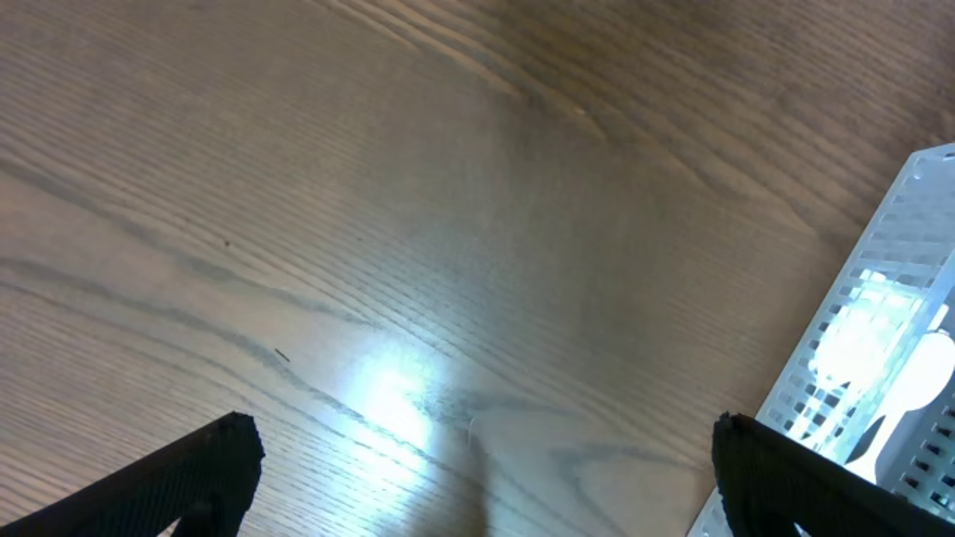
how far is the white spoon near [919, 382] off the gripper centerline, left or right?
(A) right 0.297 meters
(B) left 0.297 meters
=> (A)
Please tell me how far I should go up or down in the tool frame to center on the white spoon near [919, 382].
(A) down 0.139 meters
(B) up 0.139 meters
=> (A)
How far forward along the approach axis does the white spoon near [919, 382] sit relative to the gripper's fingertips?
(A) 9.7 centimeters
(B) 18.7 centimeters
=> (B)
